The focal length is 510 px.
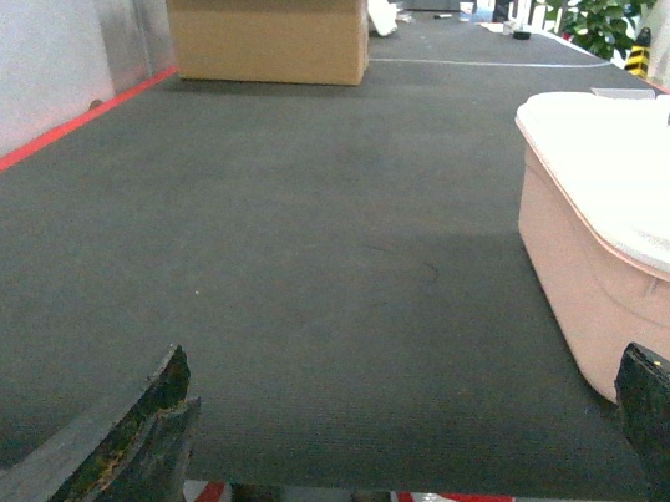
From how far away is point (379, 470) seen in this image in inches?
14.03

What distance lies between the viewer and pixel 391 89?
3.977 ft

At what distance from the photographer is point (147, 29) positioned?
4.313 ft

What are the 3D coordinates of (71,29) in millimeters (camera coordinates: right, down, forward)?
(-513, -434, 1000)

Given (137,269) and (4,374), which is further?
(137,269)

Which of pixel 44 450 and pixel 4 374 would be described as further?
pixel 4 374

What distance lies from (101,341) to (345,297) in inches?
8.50

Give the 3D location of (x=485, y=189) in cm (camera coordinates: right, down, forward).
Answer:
(21.0, -8.6, 69.4)

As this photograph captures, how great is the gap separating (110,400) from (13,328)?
44.7 centimetres

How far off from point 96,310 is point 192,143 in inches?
18.13

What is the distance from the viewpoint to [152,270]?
52.8cm

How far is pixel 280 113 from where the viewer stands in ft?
3.355

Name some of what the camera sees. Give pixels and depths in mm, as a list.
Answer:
- box (600,279): 324 mm

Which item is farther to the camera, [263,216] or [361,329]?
[263,216]

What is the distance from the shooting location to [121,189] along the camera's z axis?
710 mm

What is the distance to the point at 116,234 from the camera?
59.8 cm

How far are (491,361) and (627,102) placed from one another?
0.281m

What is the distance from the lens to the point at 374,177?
0.735 metres
